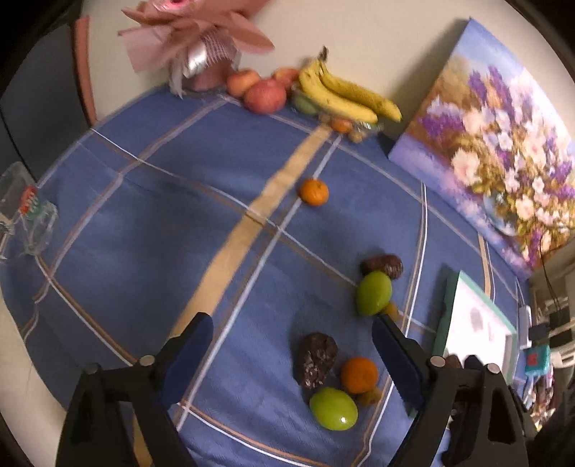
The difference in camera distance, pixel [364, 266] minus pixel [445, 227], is -9 cm.
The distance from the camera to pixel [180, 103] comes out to 32 cm.
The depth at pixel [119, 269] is 18 cm.
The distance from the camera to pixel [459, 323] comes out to 26 cm.
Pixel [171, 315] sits 18 cm from the camera.
